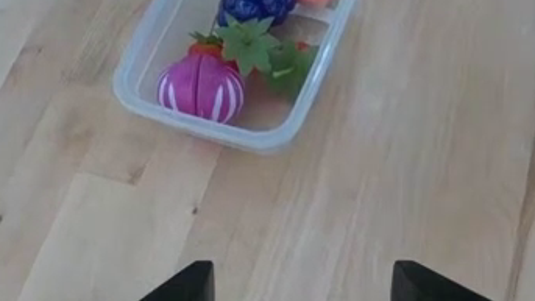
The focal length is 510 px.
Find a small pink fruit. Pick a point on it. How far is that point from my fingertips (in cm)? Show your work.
Where the fingertips would meet: at (308, 287), depth: about 11.0 cm
Small pink fruit: at (200, 86), depth: about 29.8 cm
Forward = object depth - fingertip depth = 29.8 - 11.0 = 18.8 cm
Right of the fingertips: about -4.6 cm
Down from the fingertips: about -8.6 cm
Total distance = sqrt(forward^2 + right^2 + down^2) = sqrt(18.8^2 + (-4.6)^2 + (-8.6)^2) = 21.2 cm
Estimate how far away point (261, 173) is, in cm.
32.7
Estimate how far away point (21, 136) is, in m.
0.367
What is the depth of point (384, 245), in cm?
29.7
